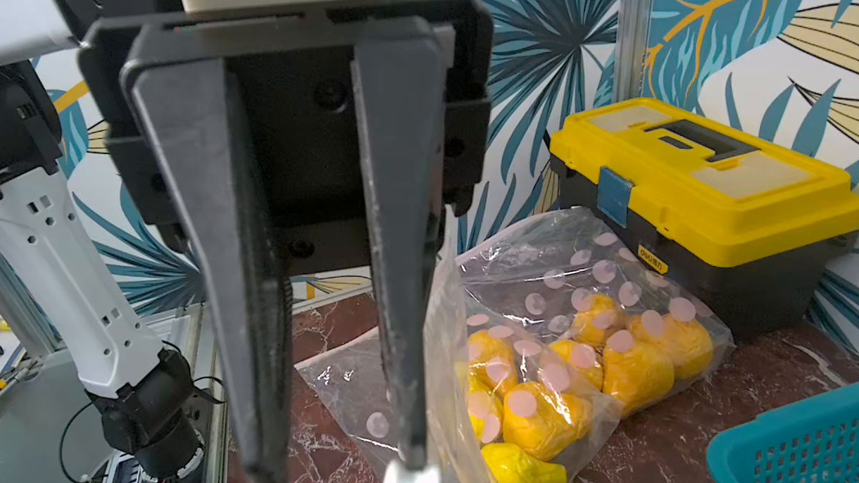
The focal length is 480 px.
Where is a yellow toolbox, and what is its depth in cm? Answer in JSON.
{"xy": [739, 215], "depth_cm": 46.3}
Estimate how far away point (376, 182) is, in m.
0.089
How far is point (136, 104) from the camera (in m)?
0.094
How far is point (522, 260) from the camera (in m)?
0.640
